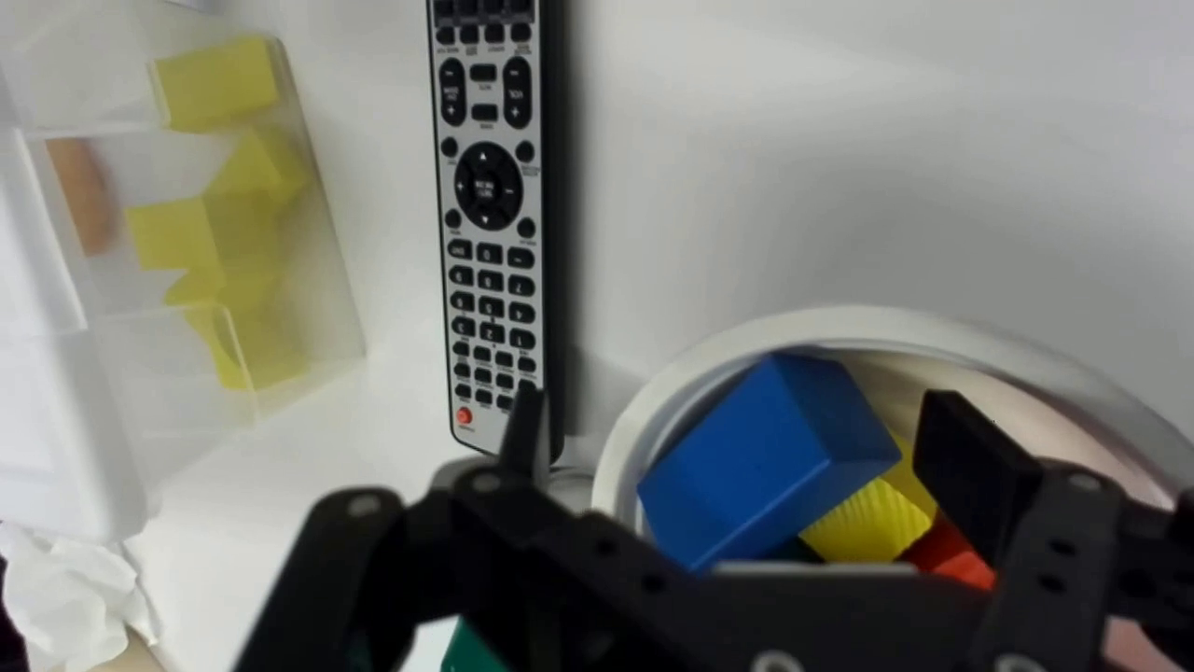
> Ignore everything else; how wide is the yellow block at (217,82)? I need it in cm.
The breadth of the yellow block at (217,82) is about 3.1 cm.
